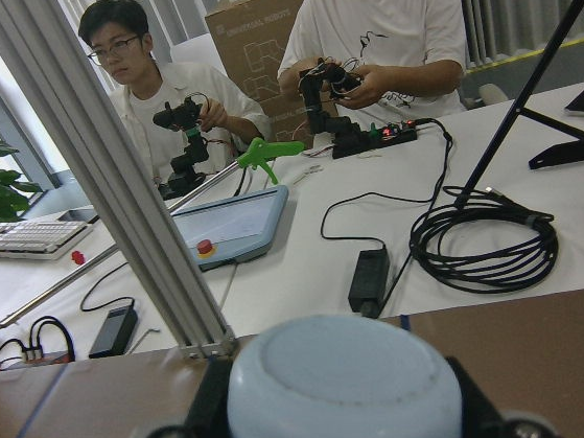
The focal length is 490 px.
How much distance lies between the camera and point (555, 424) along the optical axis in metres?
0.417

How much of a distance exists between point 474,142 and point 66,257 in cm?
96.2

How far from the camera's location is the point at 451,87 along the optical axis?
141.3 cm

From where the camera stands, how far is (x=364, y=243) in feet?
2.759

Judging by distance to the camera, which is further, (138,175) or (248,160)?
(248,160)

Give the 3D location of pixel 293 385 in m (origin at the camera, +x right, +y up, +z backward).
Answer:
(0.000, -0.038, -0.113)

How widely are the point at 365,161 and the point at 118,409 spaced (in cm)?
70.9

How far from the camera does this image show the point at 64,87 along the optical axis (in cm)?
43.4

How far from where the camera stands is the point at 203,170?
1.331m

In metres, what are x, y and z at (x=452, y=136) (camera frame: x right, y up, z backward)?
(0.348, 0.178, -1.044)

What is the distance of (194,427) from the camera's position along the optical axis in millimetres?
115

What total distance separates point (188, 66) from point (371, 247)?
1.025 meters

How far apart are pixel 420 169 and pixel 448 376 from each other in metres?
0.894

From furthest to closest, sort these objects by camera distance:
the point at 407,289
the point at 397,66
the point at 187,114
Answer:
the point at 397,66
the point at 187,114
the point at 407,289

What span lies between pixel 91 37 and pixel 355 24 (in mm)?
766

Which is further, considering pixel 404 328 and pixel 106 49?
pixel 106 49

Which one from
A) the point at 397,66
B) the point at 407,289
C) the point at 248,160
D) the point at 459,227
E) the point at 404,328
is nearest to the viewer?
the point at 404,328

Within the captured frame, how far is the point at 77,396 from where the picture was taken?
0.641 m

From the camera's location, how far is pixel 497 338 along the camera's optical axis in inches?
19.94

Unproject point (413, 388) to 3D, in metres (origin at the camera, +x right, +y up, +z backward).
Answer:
(0.028, -0.039, -0.113)

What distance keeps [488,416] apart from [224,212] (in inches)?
36.94

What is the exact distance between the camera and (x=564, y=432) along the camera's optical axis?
1.346 ft

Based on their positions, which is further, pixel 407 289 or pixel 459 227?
pixel 459 227
